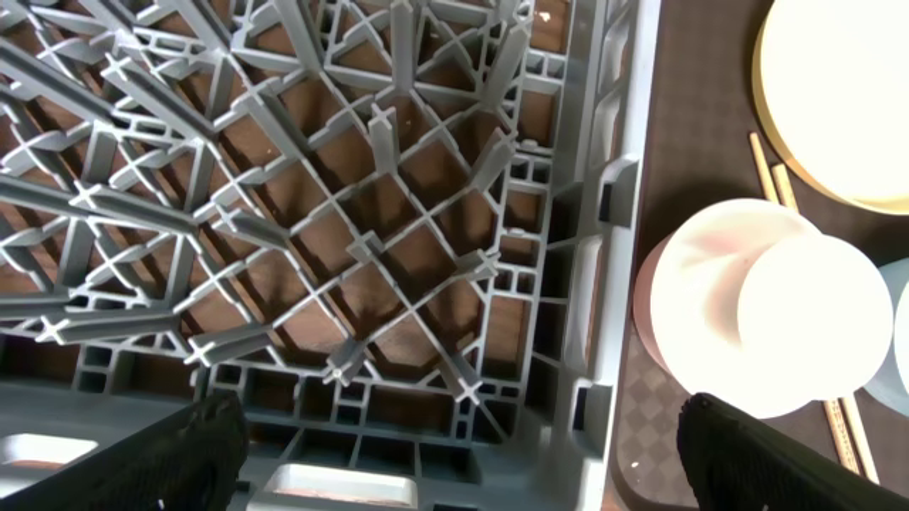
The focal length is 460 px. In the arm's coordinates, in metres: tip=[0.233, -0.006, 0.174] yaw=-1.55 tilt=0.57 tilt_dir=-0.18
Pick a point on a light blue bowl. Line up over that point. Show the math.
Light blue bowl: at (885, 388)
Where the gripper would land: (417, 344)
Error right in the image ≈ 0.280 m
Error up in the image ≈ -0.025 m
Image right, in the arm's axes = (cos(yaw), sin(yaw)) = (cos(-1.55), sin(-1.55)) = (0.021, -1.000)
Image up, in the arm's axes = (-sin(yaw), cos(yaw)) = (1.000, 0.021)
Move = error right × image right + error up × image up = 0.280 × (0.021, -1.000) + (-0.025) × (1.000, 0.021) = (-0.019, -0.281) m
Goal = tip + move = (0.233, -0.006) + (-0.019, -0.281) = (0.214, -0.287) m
Length of the move = √((-0.019)² + (-0.281)²) = 0.282 m
Lined up before the move (within 0.02 m)? 0.282 ≥ 0.02, so no
